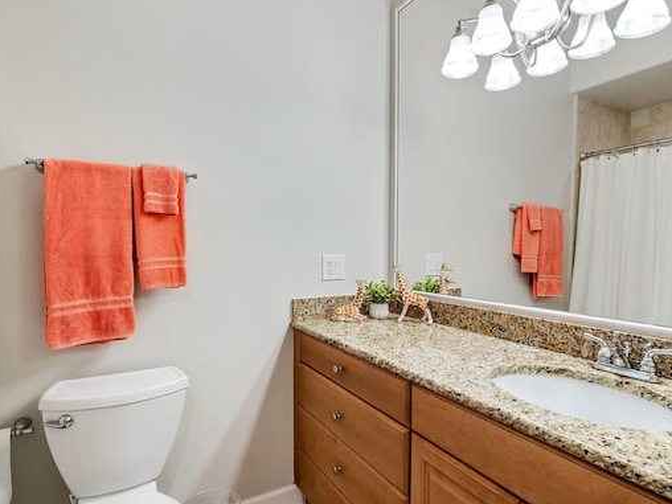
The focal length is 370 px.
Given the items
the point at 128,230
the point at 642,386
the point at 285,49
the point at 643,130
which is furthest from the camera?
the point at 285,49

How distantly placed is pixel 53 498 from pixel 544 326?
5.91ft

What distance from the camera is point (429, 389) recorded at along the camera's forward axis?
969mm

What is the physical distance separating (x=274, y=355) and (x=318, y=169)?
88 centimetres

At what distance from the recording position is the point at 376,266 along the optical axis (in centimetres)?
195

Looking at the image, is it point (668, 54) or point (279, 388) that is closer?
point (668, 54)

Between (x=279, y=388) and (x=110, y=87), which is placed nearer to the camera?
(x=110, y=87)

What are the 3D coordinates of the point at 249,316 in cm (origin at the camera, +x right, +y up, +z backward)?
(-38, -28, -163)

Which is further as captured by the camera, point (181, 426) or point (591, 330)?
point (181, 426)

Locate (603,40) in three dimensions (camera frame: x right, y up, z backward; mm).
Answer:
(815, 643, -1151)

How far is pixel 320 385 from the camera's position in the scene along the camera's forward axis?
4.87 ft

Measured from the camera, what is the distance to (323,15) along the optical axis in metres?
1.78

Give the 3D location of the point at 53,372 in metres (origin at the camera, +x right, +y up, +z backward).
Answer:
(-0.99, -0.42, -1.30)

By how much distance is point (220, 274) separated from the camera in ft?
5.13

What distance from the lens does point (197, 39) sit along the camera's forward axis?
152 centimetres

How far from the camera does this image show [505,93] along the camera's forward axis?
4.92 ft

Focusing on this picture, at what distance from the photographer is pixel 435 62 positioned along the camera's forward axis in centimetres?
181

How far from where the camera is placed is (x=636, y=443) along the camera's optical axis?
0.64 meters

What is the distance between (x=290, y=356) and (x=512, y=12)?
1.67 m

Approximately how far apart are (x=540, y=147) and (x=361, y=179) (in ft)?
2.64

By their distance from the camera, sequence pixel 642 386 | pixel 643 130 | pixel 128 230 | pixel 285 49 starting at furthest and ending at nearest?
pixel 285 49
pixel 128 230
pixel 643 130
pixel 642 386

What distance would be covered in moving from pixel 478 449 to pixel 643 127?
101 centimetres

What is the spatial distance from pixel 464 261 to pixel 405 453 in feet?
2.94
